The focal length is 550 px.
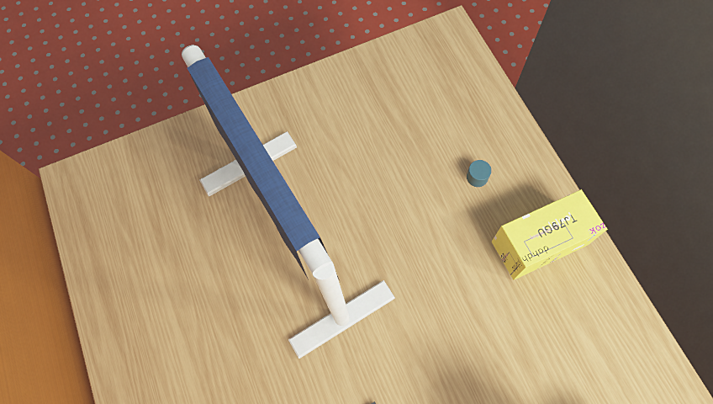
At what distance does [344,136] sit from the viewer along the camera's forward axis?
0.906 meters

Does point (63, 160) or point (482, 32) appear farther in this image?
point (482, 32)

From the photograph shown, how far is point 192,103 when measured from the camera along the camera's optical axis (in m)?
1.735

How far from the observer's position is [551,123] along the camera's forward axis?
51.96 inches

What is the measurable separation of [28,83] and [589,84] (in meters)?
1.677

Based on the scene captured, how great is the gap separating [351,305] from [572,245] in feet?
1.033

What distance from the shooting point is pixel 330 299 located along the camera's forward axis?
606 millimetres

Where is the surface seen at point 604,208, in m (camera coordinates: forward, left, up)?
(1.243, -0.558, -0.014)

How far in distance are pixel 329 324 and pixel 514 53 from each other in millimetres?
1281

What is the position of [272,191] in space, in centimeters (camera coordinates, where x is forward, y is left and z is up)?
(54.0, 8.2, 1.0)

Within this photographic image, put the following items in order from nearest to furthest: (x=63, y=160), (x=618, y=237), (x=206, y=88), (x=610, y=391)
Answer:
(x=206, y=88)
(x=610, y=391)
(x=63, y=160)
(x=618, y=237)

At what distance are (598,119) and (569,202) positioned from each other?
447 mm

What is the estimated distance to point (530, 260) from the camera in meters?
0.742

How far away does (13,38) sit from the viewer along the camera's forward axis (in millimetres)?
1855

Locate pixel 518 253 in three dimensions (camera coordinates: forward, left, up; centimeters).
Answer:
(74.7, -21.8, -7.0)

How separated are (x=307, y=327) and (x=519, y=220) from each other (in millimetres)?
332

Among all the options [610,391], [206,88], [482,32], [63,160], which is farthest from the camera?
[482,32]

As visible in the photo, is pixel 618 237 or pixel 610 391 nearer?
pixel 610 391

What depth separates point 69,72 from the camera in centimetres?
179.5

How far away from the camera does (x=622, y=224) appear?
1.201 meters

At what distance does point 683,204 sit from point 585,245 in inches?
12.21

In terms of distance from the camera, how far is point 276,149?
88.9cm
